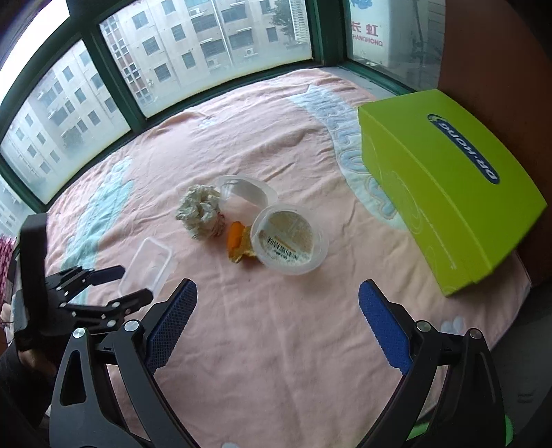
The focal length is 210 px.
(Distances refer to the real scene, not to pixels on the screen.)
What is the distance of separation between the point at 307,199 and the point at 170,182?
23.1cm

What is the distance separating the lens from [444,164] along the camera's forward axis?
0.132 meters

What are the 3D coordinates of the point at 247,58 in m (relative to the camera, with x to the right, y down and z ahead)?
(-0.089, -0.485, 0.484)

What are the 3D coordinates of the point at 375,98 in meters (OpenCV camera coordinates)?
(0.208, -0.266, 0.363)

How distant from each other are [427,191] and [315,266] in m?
0.120

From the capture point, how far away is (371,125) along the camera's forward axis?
0.194 meters

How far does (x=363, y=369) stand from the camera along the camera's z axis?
0.140 m

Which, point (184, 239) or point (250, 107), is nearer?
point (184, 239)

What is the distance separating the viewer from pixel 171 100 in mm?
499

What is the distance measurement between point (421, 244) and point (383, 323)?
0.472ft

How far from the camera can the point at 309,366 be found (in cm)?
15.2

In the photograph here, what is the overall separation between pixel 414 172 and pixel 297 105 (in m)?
0.311

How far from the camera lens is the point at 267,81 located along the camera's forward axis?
1.628 ft

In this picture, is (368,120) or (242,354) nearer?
(242,354)

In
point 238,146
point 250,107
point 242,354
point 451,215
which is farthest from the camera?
point 250,107

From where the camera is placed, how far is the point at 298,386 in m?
0.143

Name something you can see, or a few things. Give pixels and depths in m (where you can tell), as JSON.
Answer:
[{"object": "lime-green cardboard box", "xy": [449, 193], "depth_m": 0.120}, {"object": "clear dome lid", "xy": [245, 191]}, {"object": "tray", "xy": [148, 262], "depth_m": 0.244}, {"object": "round clear cup", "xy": [290, 238]}]

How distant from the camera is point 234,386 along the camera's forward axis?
151mm
